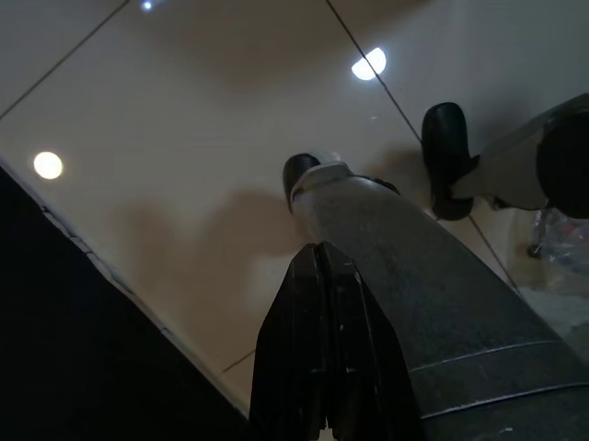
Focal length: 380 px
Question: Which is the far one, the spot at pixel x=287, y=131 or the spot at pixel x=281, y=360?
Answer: the spot at pixel x=287, y=131

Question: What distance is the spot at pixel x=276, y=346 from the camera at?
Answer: 8 centimetres

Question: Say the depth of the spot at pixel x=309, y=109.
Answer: 57 centimetres

